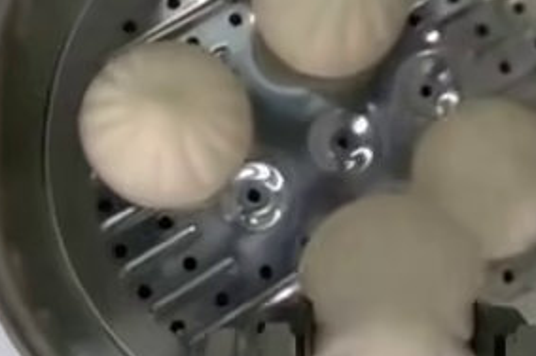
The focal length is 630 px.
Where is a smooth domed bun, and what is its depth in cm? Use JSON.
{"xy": [163, 114], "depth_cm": 26.0}
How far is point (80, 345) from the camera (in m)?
0.266
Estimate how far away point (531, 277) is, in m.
0.321
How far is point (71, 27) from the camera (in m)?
0.298
